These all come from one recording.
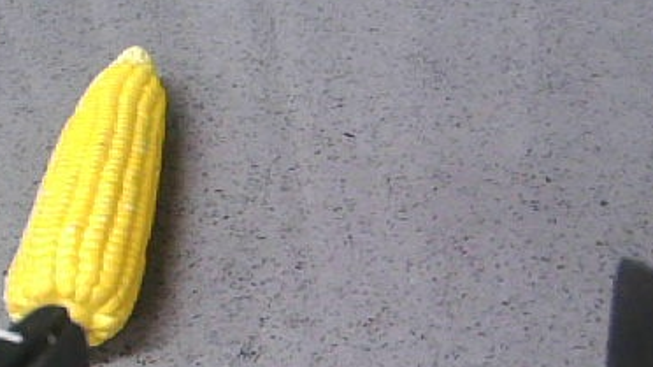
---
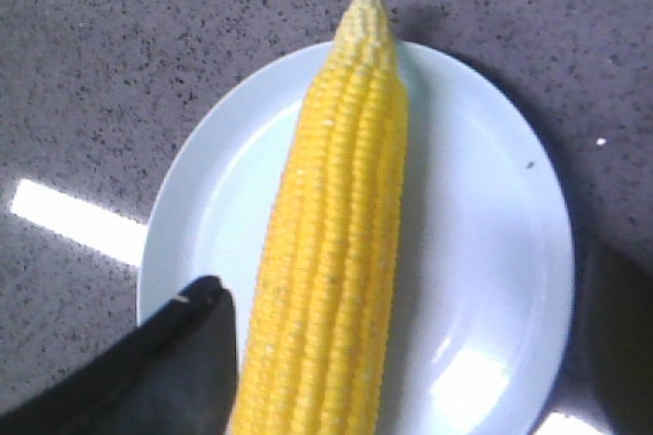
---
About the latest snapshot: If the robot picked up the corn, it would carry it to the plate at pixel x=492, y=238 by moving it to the right in the frame.
